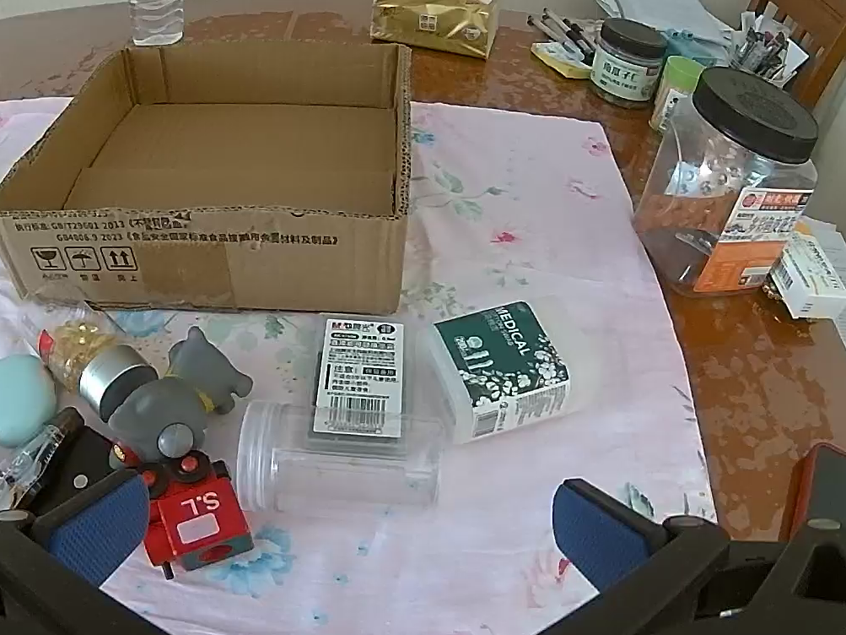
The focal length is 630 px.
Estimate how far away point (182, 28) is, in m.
0.649
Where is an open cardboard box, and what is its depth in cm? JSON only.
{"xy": [206, 263], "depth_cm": 34.6}
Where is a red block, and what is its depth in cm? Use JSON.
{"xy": [197, 516], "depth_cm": 26.5}
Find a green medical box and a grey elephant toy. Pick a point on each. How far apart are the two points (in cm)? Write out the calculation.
Green medical box: pixel (505, 372), depth ≈ 30.3 cm
Grey elephant toy: pixel (180, 402), depth ≈ 28.5 cm
Difference across the image ≈ 15.6 cm
Depth difference = 30.3 − 28.5 = 1.8 cm
Distance = √(difference across the image² + depth difference²) = √(15.6² + 1.8²) = 15.7 cm
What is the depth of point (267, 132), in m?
0.492
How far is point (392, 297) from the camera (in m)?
0.362
